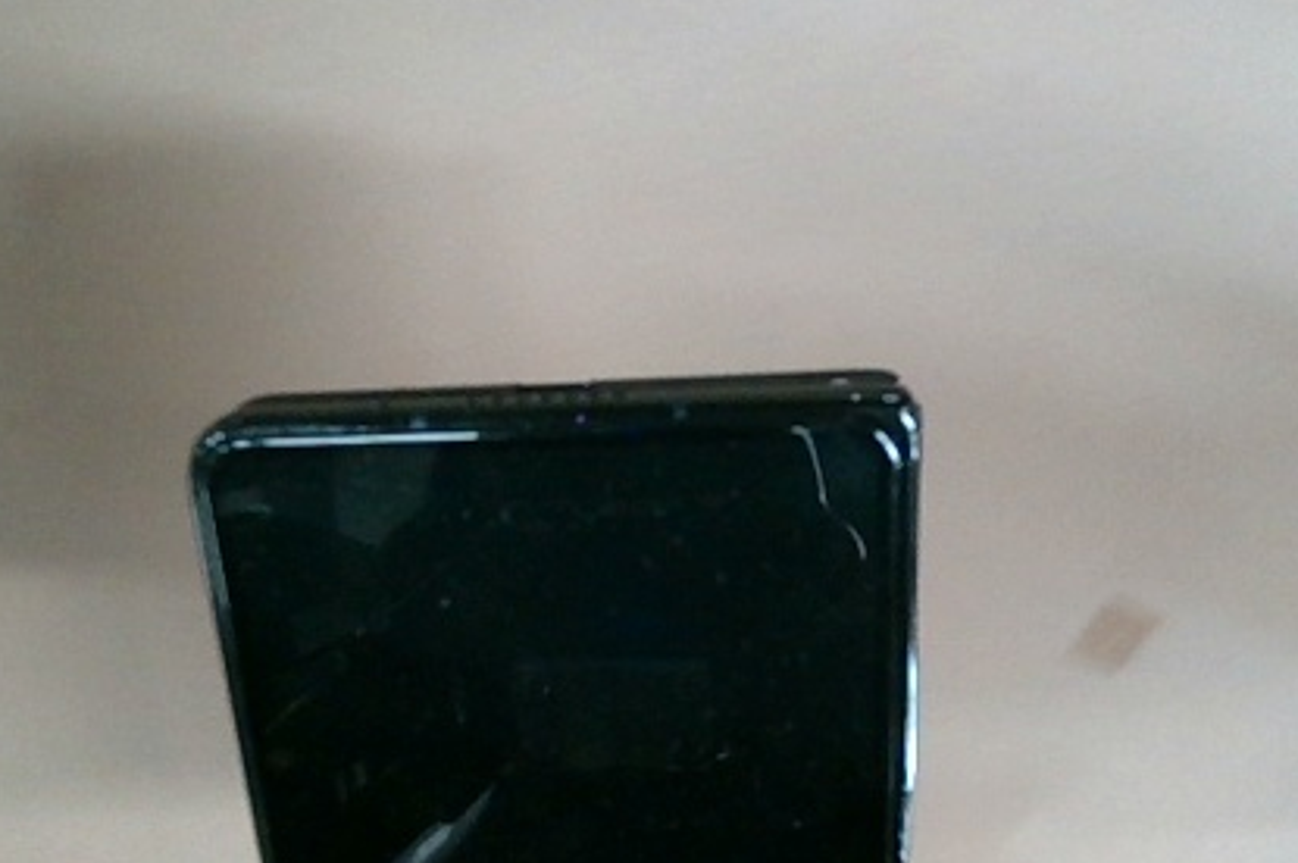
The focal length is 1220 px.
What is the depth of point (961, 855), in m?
0.446
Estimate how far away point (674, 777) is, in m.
0.126
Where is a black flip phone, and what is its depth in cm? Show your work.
Pixel: (573, 651)
Edges: (254, 800), (905, 800)
Span in pixels = 905 − 254 = 651 px
True span ≈ 6.9 cm
Distance = focal length × true span / span in pixels = 1220 × 6.9 / 651 = 12.9 cm
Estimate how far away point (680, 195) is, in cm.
28.1
